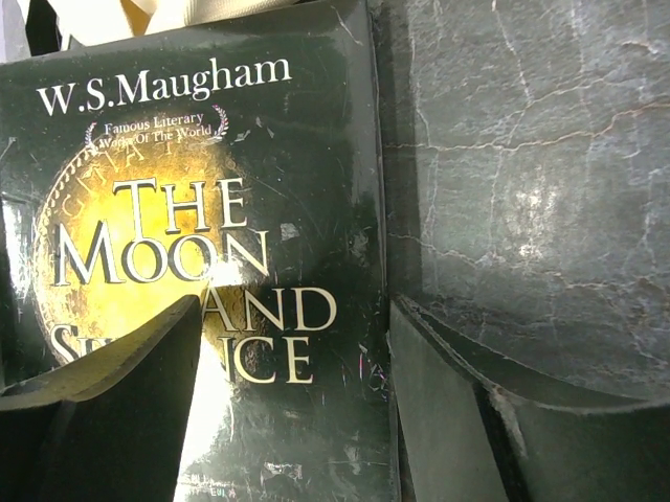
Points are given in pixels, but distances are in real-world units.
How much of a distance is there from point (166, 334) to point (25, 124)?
0.114 meters

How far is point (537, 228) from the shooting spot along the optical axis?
12.2cm

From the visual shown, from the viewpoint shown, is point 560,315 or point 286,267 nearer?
point 560,315

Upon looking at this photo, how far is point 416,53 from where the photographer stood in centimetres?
14.2

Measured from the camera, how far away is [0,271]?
6.48 inches

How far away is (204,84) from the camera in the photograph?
0.486 feet

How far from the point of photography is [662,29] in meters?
0.102

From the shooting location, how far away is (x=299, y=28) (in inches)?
5.62

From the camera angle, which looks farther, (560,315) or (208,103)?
(208,103)

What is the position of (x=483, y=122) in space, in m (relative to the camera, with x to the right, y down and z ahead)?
(0.041, -0.036, 0.130)

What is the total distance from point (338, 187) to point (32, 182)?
4.53 inches

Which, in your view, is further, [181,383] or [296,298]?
[296,298]

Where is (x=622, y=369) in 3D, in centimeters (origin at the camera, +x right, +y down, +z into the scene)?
(6.8, 2.8, 11.2)

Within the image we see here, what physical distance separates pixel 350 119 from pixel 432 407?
0.088m

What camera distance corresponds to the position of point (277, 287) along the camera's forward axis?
0.149m

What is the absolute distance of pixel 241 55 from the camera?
0.479 feet

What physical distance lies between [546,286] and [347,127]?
73 mm
